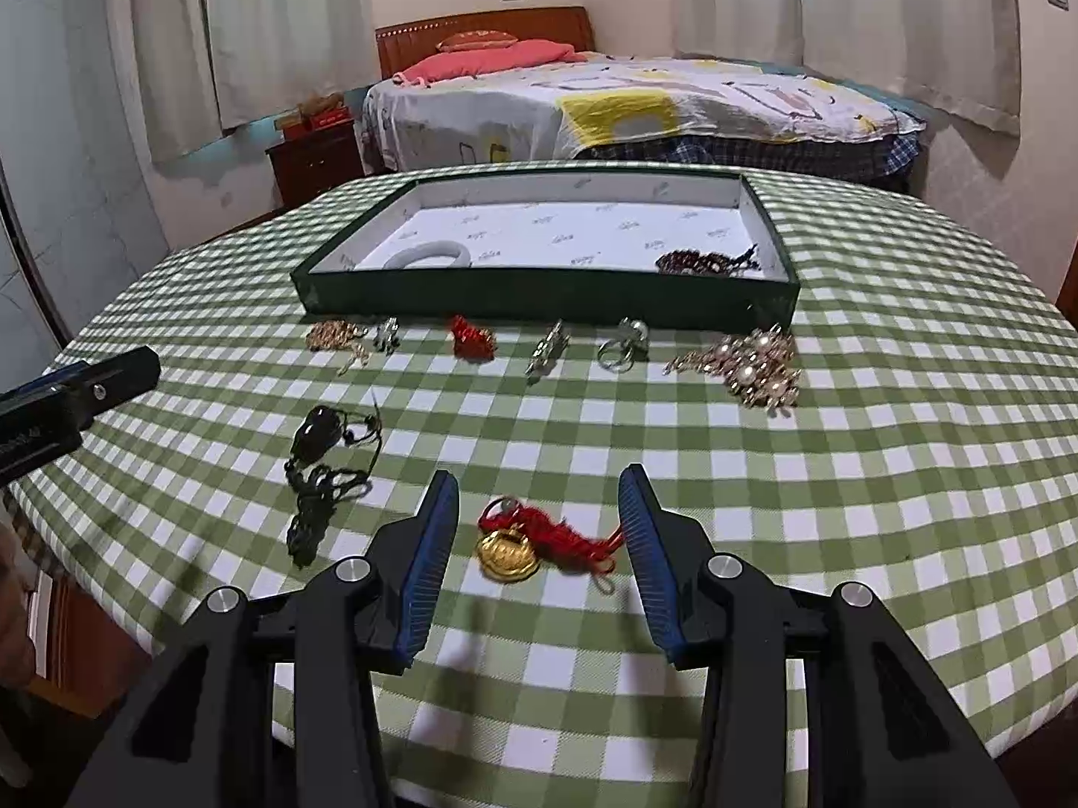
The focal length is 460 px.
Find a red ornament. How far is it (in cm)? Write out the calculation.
Location: (473, 341)
Edge pixels: (452, 332), (494, 354)
Apparent size = √((494 - 452)² + (354 - 332)²) = 47 px
Physical size ≈ 2.6 cm
Depth = focal length × physical size / apparent size = 460 × 2.6 / 47 = 25.4 cm
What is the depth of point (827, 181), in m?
0.510
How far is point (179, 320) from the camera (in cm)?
35.3
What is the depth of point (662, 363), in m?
0.229
